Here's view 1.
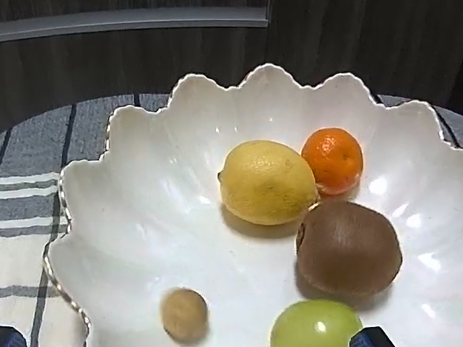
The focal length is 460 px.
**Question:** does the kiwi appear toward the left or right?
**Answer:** Right.

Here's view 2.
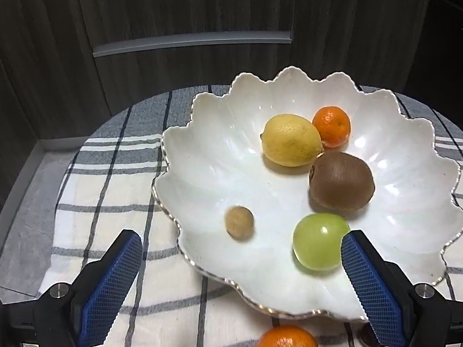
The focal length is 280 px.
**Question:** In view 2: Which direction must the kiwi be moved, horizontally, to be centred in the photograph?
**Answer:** Left.

